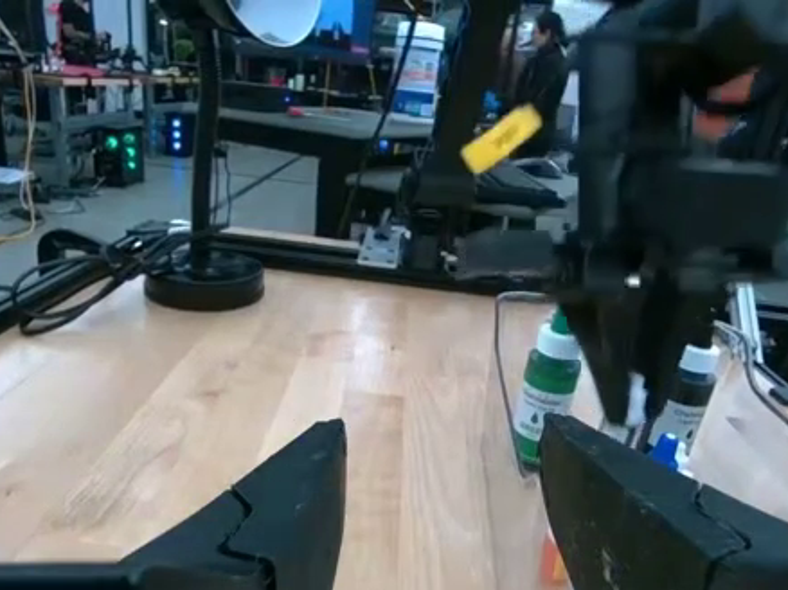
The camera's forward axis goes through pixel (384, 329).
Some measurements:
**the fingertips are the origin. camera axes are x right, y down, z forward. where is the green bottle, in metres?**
(0.084, -0.003, 0.216)

